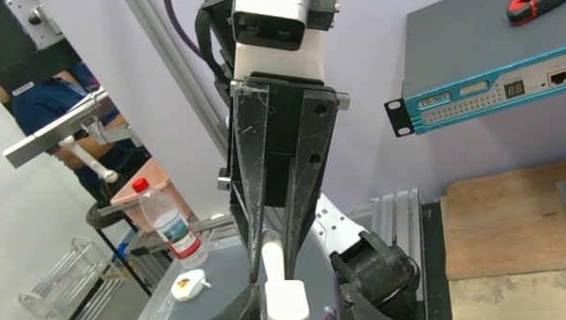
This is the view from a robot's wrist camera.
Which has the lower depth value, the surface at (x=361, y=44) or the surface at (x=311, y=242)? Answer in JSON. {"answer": "surface at (x=361, y=44)"}
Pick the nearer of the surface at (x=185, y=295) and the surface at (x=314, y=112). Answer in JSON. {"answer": "surface at (x=314, y=112)"}
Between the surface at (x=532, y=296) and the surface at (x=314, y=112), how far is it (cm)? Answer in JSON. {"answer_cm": 42.7}
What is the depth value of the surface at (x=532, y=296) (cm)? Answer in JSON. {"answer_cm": 49.3}
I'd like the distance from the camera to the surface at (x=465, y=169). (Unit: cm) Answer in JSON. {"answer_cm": 73.1}
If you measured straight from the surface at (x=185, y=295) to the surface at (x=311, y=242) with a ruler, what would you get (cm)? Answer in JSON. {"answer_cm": 26.9}
